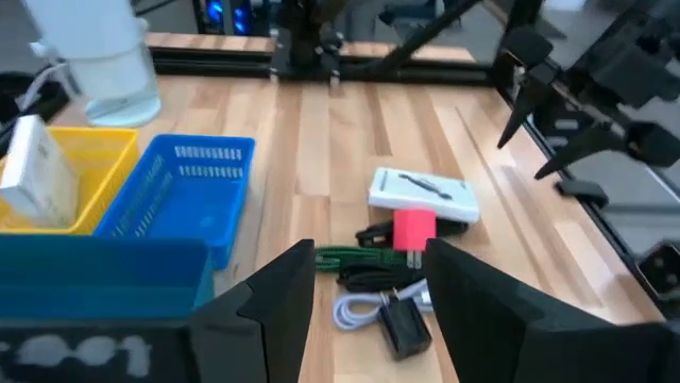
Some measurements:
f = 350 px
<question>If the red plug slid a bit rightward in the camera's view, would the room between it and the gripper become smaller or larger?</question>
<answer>larger</answer>
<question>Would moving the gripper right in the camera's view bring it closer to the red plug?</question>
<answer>yes</answer>
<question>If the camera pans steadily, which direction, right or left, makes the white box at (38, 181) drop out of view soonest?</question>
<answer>right</answer>
